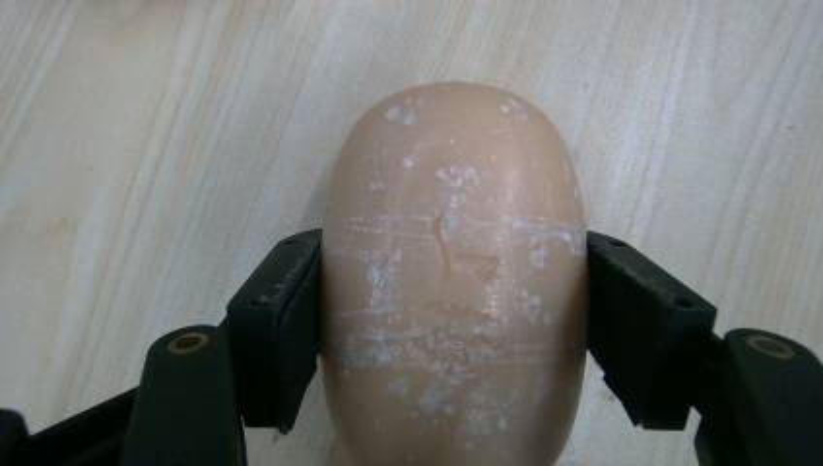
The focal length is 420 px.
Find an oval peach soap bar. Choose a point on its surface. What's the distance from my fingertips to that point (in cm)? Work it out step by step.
Where the fingertips would meet: at (447, 261), depth ≈ 11.4 cm
Oval peach soap bar: at (455, 274), depth ≈ 7.2 cm
Forward = object depth - fingertip depth = 7.2 - 11.4 = -4.2 cm
Right of the fingertips ≈ -0.2 cm
Down from the fingertips ≈ 0.0 cm
Straight-line distance = √(forward² + right² + down²) = √((-4.2)² + (-0.2)² + 0.0²) = 4.2 cm
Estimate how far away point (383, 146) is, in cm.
8.0
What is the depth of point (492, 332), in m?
0.071
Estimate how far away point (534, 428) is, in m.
0.073
